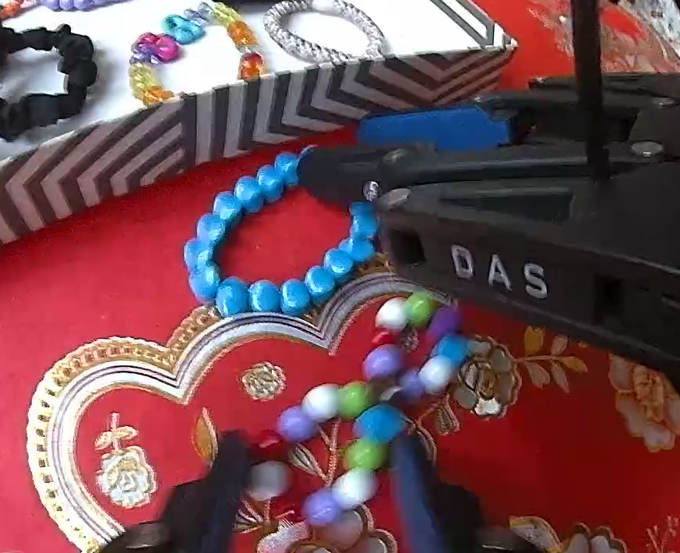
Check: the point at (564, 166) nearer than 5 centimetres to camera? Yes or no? No
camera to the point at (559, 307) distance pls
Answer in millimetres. About 69 millimetres
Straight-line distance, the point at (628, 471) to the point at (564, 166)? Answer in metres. About 0.128 metres
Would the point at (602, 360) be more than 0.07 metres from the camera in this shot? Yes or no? Yes
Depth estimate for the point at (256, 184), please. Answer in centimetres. About 15.5 centimetres
